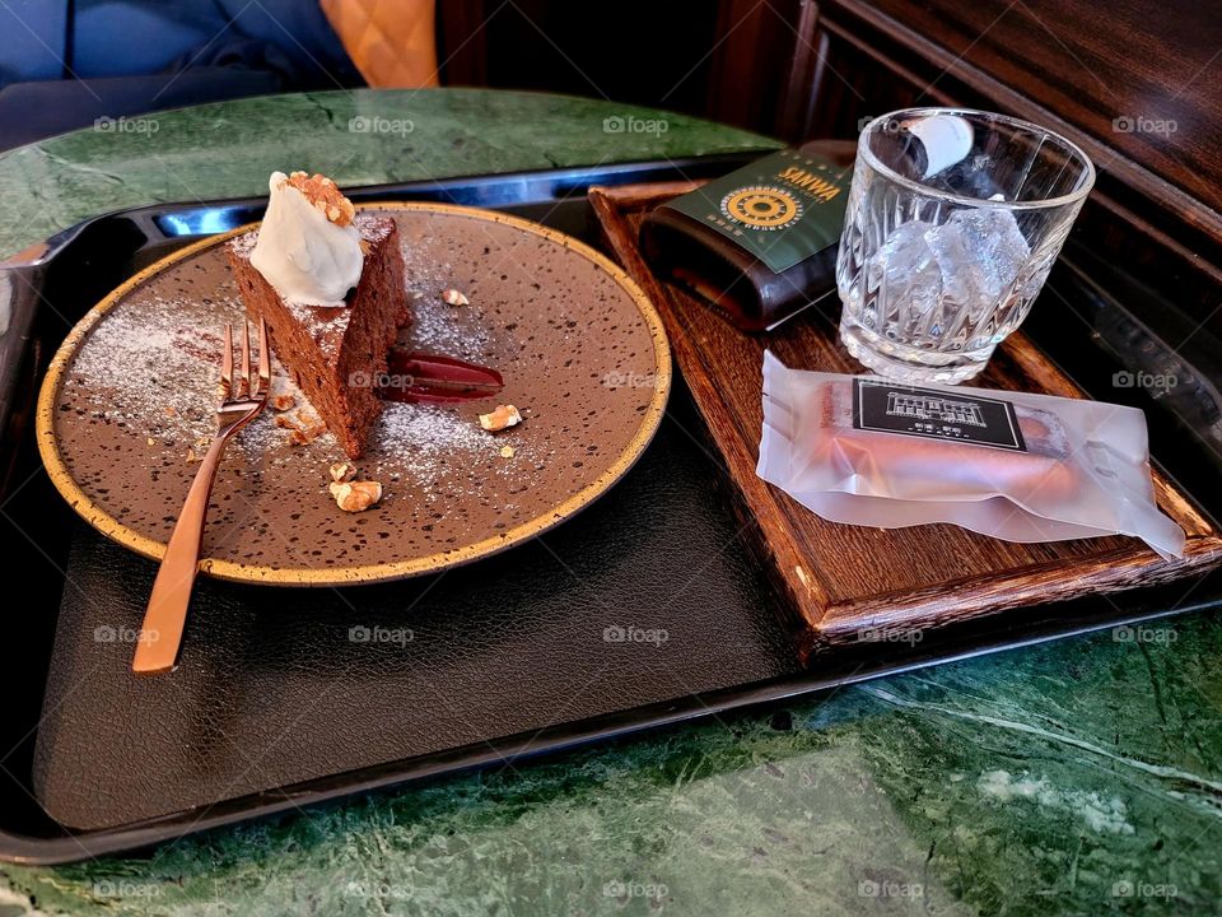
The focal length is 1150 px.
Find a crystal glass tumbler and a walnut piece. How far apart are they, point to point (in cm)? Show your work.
Crystal glass tumbler: pixel (951, 236), depth ≈ 39.1 cm
Walnut piece: pixel (325, 196), depth ≈ 40.2 cm
Gap across the image ≈ 21.7 cm
Depth gap = 40.2 - 39.1 = 1.1 cm
Straight-line distance = √(gap across the image² + depth gap²) = √(21.7² + 1.1²) = 21.7 cm
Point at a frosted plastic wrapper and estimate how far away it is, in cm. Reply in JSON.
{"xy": [959, 460], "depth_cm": 35.1}
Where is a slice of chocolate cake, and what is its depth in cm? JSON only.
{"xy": [331, 329], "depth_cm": 38.9}
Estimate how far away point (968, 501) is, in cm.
34.9
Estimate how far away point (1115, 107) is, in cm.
45.7
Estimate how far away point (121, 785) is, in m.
0.30
